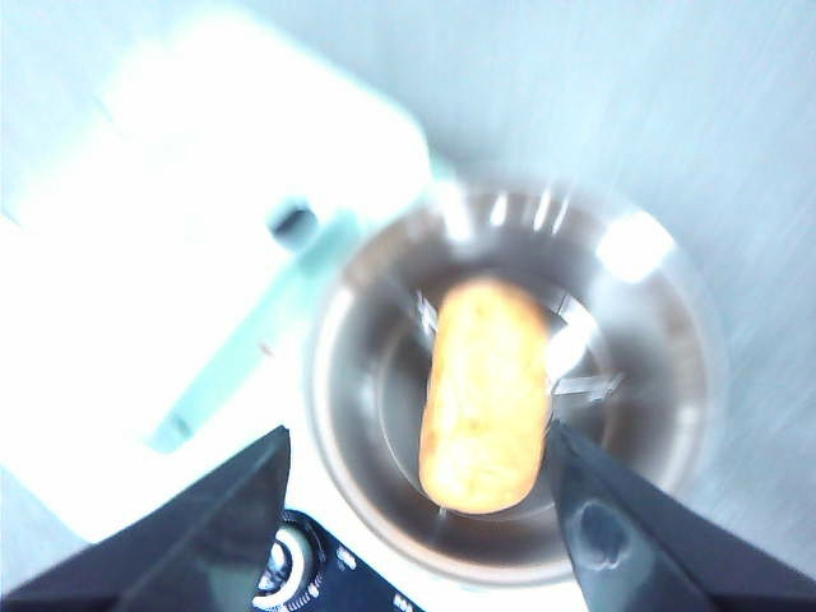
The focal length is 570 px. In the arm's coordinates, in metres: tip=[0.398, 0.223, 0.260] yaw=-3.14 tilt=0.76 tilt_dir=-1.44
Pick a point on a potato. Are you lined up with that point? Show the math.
Potato: pixel (486, 415)
Going straight down, the gripper lands at: (448, 481)
Gap right in the image ≈ 0.015 m
Gap up in the image ≈ 0.023 m
Image right, in the arm's axes = (cos(yaw), sin(yaw)) = (cos(-3.14), sin(-3.14)) = (-1.000, -0.002)
Image up, in the arm's axes = (-sin(yaw), cos(yaw)) = (0.002, -1.000)
Move = gap right × image right + gap up × image up = 0.015 × (-1.000, -0.002) + 0.023 × (0.002, -1.000) = (-0.015, -0.023) m
Target = tip + move = (0.398, 0.223) + (-0.015, -0.023) = (0.383, 0.200) m
Length of the move = √((-0.015)² + (-0.023)²) = 0.027 m
Lined up (within 0.02 m)? 0.027 ≥ 0.02, so no
